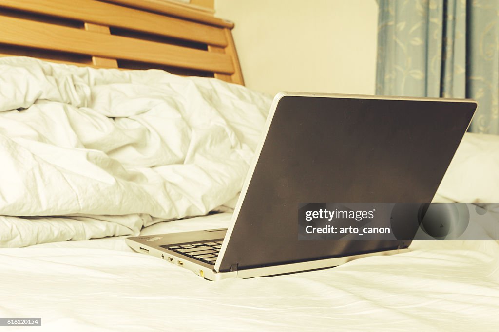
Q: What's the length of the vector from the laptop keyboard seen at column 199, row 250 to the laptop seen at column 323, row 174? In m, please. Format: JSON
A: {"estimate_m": 0.221}
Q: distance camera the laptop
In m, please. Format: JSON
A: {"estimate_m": 0.873}
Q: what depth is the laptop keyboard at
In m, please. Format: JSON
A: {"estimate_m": 0.988}
